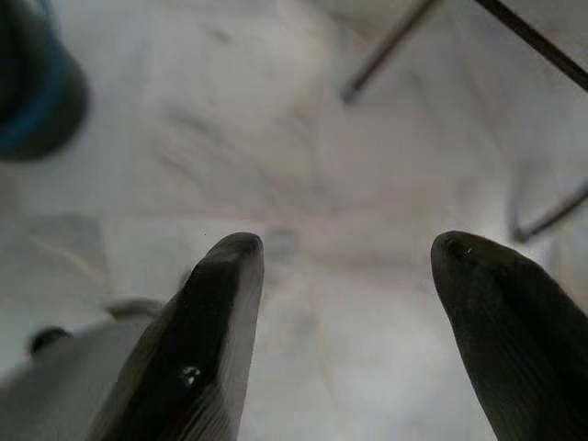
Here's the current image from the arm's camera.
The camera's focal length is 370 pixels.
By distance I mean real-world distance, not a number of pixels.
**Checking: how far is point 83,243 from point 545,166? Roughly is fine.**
Just about 101cm.

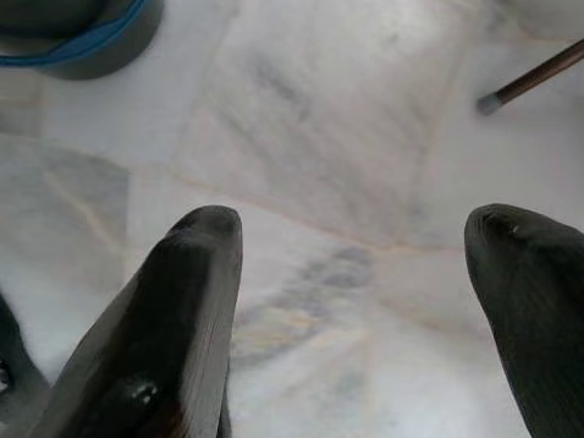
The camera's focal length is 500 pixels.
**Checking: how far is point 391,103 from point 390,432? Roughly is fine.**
Just about 46cm.

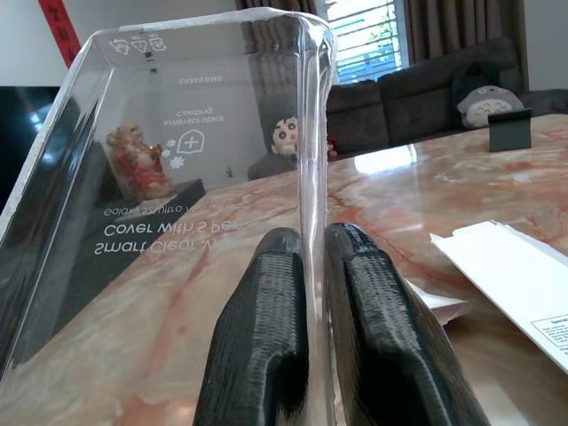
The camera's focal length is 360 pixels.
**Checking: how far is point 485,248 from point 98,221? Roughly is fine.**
Just about 30cm.

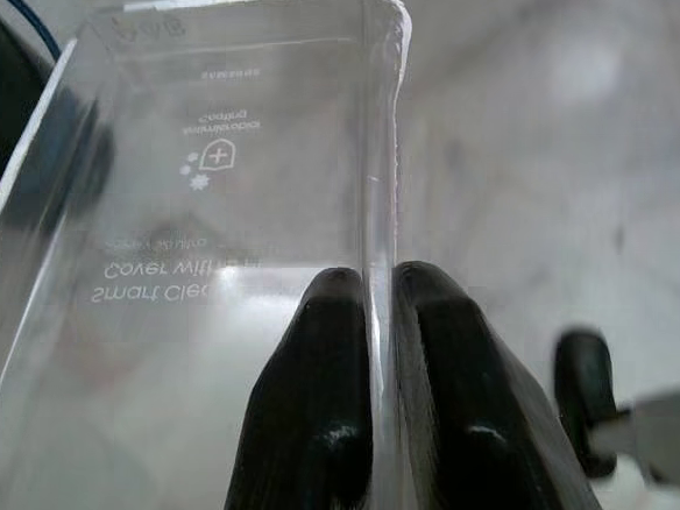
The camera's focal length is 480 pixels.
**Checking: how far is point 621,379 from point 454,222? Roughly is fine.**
Just about 31cm.

